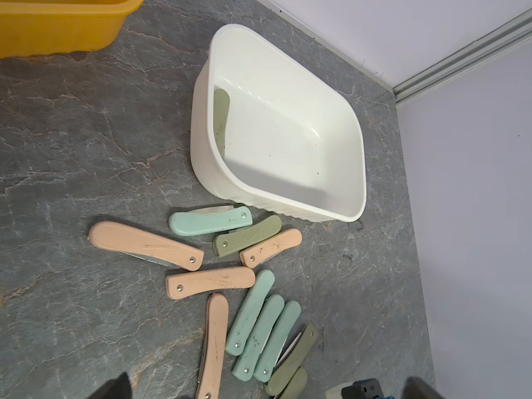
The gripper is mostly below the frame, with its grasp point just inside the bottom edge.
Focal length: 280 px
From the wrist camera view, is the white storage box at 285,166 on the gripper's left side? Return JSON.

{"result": false}

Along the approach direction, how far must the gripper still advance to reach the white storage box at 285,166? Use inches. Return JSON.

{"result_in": 12.8}

